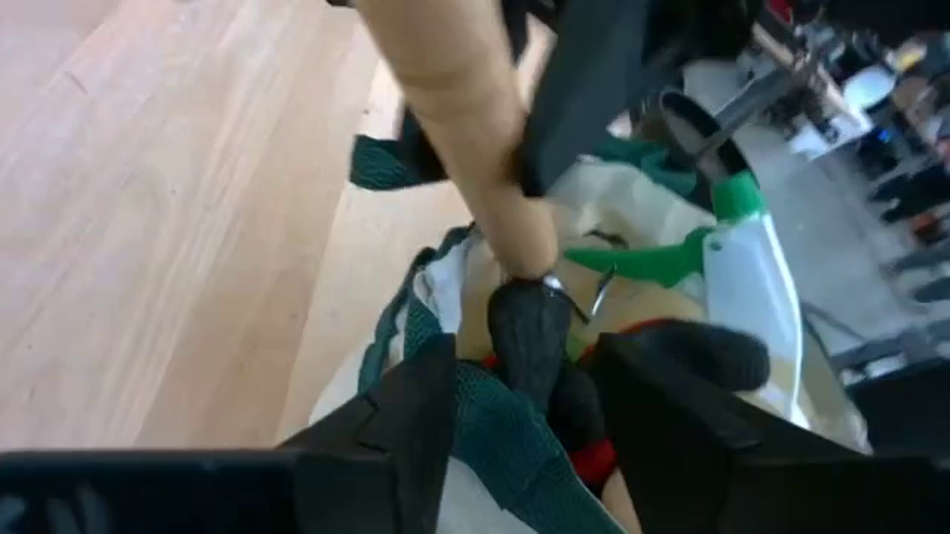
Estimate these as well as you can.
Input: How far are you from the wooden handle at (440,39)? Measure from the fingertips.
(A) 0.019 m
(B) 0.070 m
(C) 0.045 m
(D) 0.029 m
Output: (B)
